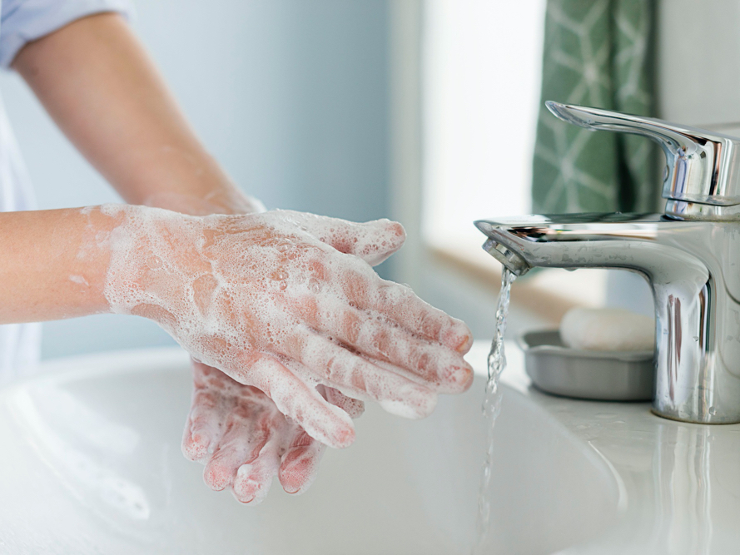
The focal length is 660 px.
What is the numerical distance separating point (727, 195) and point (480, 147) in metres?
1.11

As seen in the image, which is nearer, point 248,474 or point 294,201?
point 248,474

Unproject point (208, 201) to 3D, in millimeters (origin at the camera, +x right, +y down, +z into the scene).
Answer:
(-139, -65, 571)

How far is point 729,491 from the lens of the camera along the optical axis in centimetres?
32

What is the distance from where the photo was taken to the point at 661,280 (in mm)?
413

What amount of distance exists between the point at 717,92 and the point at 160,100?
500 mm

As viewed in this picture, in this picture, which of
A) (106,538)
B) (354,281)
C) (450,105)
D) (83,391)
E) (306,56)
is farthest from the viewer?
(306,56)

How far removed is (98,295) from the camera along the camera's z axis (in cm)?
36

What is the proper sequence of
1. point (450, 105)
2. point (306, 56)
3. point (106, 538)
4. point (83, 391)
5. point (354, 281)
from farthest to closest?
point (306, 56) > point (450, 105) > point (83, 391) > point (106, 538) > point (354, 281)

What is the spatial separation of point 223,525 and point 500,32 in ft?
3.68

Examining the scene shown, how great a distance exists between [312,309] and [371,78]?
1.74 metres

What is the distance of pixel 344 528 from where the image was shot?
20.3 inches

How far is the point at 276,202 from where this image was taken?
1943 mm

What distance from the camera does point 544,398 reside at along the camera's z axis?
49cm

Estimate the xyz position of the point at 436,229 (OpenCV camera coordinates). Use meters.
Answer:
(0.17, -0.13, 1.73)

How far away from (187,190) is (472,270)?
0.86 meters

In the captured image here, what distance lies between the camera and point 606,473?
1.16 ft

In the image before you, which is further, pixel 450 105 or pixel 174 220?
pixel 450 105

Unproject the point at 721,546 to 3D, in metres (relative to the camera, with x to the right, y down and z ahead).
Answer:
(0.14, 0.11, 0.27)

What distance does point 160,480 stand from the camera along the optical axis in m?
0.53

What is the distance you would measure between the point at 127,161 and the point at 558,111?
0.41 meters

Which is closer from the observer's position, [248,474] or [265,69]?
[248,474]

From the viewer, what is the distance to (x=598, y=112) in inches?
14.4
